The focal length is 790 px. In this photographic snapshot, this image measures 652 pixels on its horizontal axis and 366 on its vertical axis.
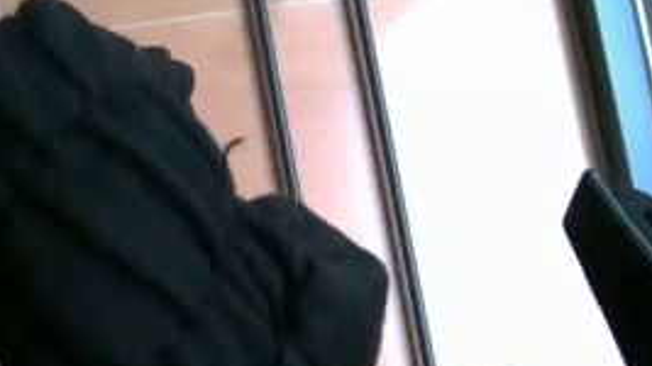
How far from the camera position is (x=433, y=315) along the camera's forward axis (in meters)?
1.193

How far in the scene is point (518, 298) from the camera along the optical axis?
121.6 centimetres

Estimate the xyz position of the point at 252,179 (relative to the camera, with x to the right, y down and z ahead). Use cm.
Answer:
(-11.5, -0.5, 119.9)

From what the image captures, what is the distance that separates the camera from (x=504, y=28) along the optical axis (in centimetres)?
128.5

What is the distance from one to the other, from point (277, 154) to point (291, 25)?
20.4 centimetres

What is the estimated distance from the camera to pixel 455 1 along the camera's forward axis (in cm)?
128.1

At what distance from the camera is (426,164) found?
48.45 inches

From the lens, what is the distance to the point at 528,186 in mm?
1248

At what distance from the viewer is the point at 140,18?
47.34 inches

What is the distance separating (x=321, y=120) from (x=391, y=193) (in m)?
0.154

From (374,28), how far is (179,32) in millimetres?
302

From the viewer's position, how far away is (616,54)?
128.4 cm

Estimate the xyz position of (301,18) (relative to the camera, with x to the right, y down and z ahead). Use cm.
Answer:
(-4.3, -25.3, 124.2)

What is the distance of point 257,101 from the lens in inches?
47.68

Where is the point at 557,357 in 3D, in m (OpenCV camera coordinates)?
(0.341, 0.262, 1.209)
